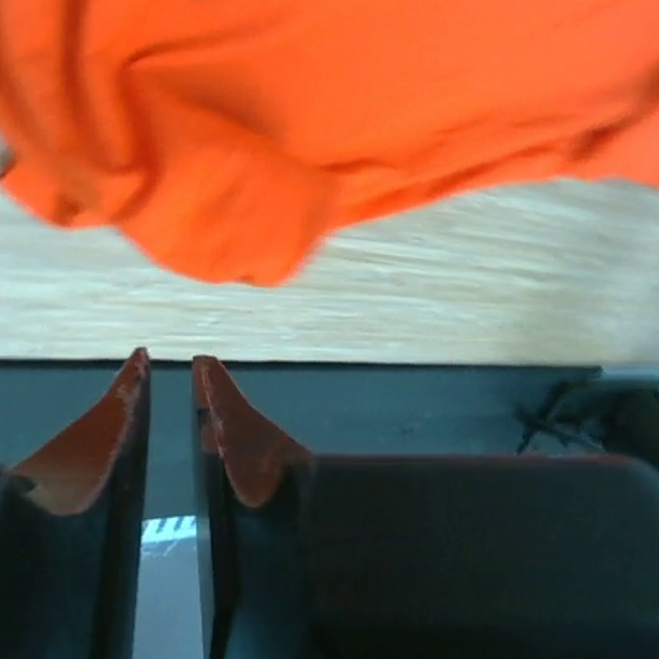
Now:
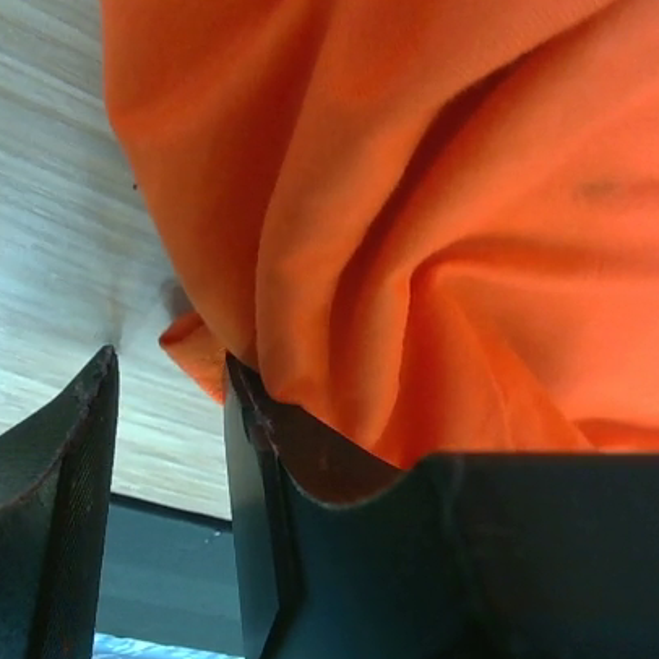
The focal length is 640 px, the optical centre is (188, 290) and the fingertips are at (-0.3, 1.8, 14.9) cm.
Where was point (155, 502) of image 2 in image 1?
[62, 358]
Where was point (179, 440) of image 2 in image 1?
[52, 285]
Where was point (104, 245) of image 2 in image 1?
out of view
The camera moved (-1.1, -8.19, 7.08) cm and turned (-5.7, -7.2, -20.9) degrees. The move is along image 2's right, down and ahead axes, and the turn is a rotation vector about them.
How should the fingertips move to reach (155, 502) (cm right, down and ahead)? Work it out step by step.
Same point in image 1: (62, 358)
Lens distortion: small
Corrected for the turn = (62, 358) rotated by (5.7, 7.2, 20.9) degrees = (138, 261)
Disparity in y = 261 - 502 = -241 px
Pixels from centre = 261 - 290 = -29 px
Depth = (focal length · move down - pixels from centre · move ahead) / disparity = (640 · (-8.19) - (-29) · 7.08) / (-241) = (-5241.6 - (-205.32)) / (-241) = -5036.28 / (-241) = 20.9 cm
Right of the camera = (x - centre x) · depth / focal length = (155 - 188) · 20.9 / 640 = -1.1 cm
Down from the camera = (y - centre y) · depth / focal length = (502 - 290) · 20.9 / 640 = 6.9 cm
Offset = (right, down, depth) - fingertips = (-1.1, 6.9, 20.9) - (-0.3, 1.8, 14.9) = (-0.8, 5.1, 6.0) cm
Between the fingers? no
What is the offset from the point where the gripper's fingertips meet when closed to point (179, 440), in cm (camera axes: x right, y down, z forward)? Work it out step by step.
Same point in image 1: (52, 285)
Lens distortion: small
Corrected for the turn = (52, 285) rotated by (5.7, 7.2, 20.9) degrees = (154, 190)
Disparity in y = 190 - 440 = -250 px
Pixels from centre = 190 - 290 = -100 px
Depth = (focal length · move down - pixels from centre · move ahead) / disparity = (640 · (-8.19) - (-100) · 7.08) / (-250) = (-5241.6 - (-708)) / (-250) = -4533.6 / (-250) = 18.1 cm
Right of the camera = (x - centre x) · depth / focal length = (179 - 188) · 18.1 / 640 = -0.3 cm
Down from the camera = (y - centre y) · depth / focal length = (440 - 290) · 18.1 / 640 = 4.2 cm
Offset = (right, down, depth) - fingertips = (-0.3, 4.2, 18.1) - (-0.3, 1.8, 14.9) = (0.0, 2.4, 3.2) cm
Between the fingers? no
